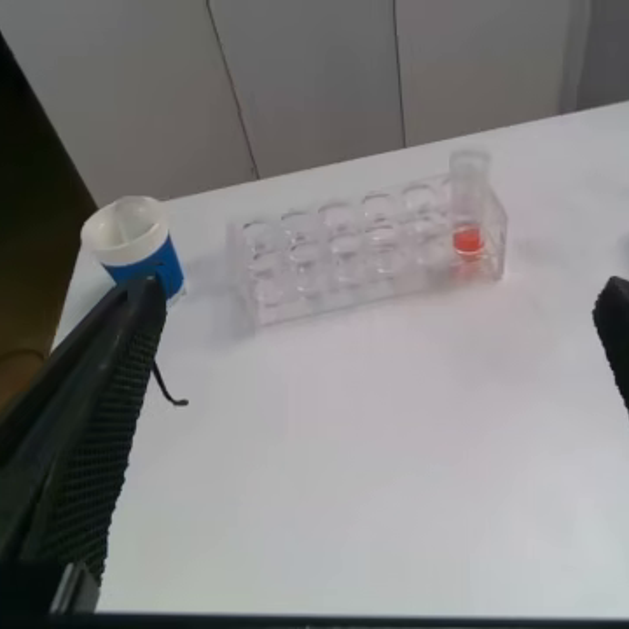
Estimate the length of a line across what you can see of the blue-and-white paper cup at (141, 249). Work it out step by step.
True size ~ 6.4 cm
Edge pixels: (100, 261), (171, 242)
Size in pixels = sqrt((171 - 100)**2 + (261 - 242)**2) = 73 px
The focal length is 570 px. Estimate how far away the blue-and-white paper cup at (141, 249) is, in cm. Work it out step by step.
Depth = focal length * true size / size in pixels = 570 * 6.4 / 73 = 50.0 cm
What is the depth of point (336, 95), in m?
1.37
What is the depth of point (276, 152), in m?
1.46
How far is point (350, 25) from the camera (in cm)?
126.6
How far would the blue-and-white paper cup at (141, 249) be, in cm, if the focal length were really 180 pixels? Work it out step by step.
Depth = focal length * true size / size in pixels = 180 * 6.4 / 73 = 15.8 cm
